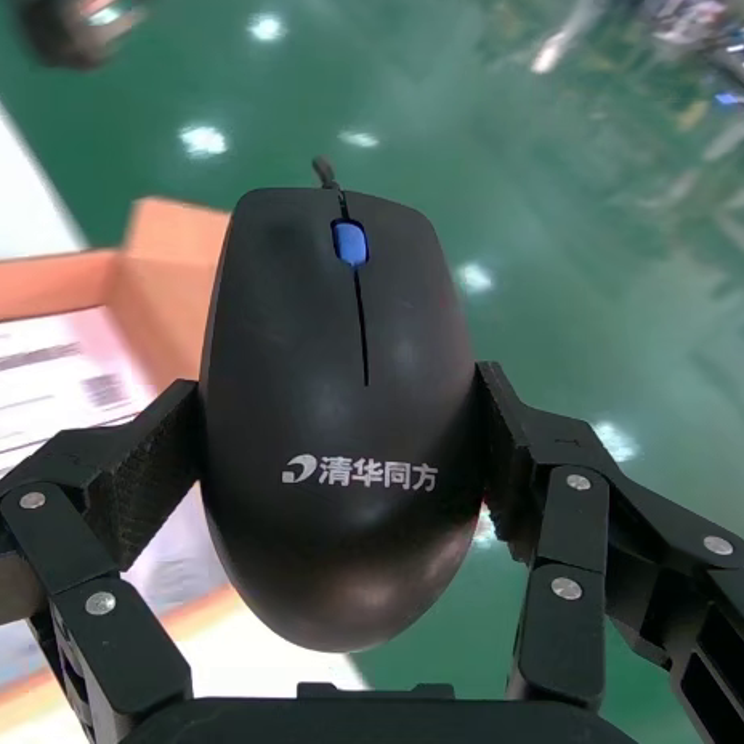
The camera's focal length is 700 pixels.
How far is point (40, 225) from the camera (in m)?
0.53
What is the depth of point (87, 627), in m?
0.08
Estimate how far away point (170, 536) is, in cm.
39.3
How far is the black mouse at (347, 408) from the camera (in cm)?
14.2
